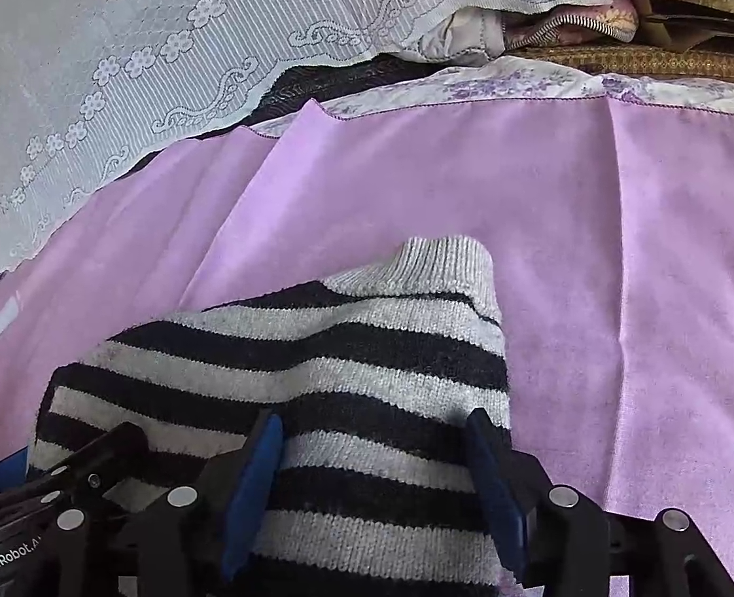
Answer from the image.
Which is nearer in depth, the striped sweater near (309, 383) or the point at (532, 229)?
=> The striped sweater near (309, 383) is closer.
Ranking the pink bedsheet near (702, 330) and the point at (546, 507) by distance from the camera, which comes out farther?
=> the pink bedsheet near (702, 330)
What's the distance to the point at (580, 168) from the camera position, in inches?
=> Looks like 7.5 inches.
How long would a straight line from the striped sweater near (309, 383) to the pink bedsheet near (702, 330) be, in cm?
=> They're about 14.4 centimeters apart.
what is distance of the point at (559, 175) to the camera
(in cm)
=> Roughly 19.6 centimeters.
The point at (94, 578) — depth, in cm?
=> It's about 4.9 centimeters away.
